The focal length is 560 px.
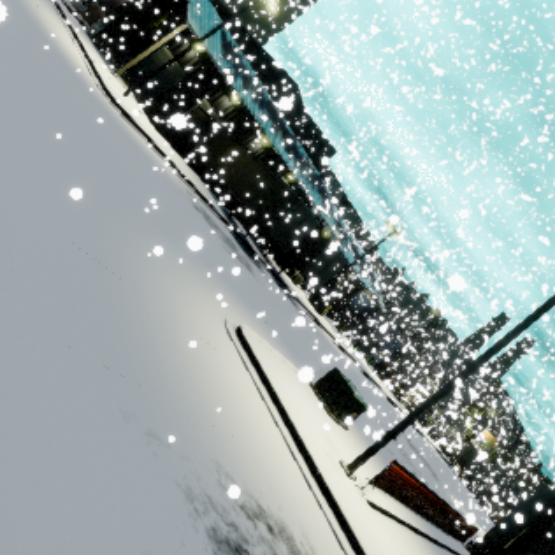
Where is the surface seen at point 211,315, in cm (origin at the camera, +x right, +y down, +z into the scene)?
(-163, 93, 1533)

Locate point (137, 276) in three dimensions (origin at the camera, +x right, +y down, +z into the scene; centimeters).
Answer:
(-275, -7, 1202)

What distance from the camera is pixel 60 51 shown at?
24283mm

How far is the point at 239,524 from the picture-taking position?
8188 mm

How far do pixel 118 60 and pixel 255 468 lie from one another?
35943 mm

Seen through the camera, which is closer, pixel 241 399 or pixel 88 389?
pixel 88 389

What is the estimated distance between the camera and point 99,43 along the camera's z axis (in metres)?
38.1

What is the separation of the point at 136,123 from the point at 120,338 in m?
21.2

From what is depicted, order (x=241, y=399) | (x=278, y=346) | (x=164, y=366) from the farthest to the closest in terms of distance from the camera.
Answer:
(x=278, y=346) > (x=241, y=399) > (x=164, y=366)

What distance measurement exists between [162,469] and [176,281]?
756 centimetres

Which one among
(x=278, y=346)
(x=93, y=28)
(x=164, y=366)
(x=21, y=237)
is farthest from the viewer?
(x=93, y=28)

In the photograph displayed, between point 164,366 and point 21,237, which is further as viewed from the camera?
point 164,366

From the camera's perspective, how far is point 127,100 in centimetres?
3136

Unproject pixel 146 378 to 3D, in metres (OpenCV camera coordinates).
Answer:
(-1.86, 1.45, 8.86)

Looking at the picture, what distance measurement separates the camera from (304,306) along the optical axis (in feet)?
138

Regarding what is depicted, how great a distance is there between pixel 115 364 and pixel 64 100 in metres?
12.3

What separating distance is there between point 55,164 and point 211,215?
1943cm

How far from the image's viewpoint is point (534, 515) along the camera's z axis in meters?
26.7

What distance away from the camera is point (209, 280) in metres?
18.4

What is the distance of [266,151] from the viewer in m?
49.0

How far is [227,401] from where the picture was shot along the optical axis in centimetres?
1146

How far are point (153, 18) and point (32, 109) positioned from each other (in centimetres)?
2808

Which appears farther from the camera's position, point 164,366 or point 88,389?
point 164,366
